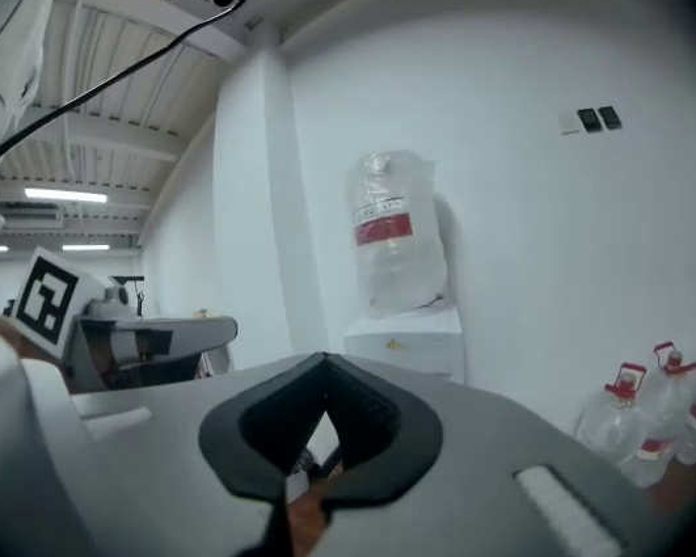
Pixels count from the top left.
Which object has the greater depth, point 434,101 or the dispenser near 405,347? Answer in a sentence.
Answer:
Point 434,101 is the more distant one.
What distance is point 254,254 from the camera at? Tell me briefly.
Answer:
About 0.791 m from the camera.
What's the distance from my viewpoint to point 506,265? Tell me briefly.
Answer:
0.582 m or so.
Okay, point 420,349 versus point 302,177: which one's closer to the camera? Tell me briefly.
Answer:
Point 420,349, by the look of it.
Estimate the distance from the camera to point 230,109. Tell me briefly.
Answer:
About 0.873 m.
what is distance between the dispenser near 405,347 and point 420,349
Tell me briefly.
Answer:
About 0.033 m apart.
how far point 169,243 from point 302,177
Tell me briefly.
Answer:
~2.416 m
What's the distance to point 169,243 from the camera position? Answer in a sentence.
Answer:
The camera is 2.017 m from point 169,243.
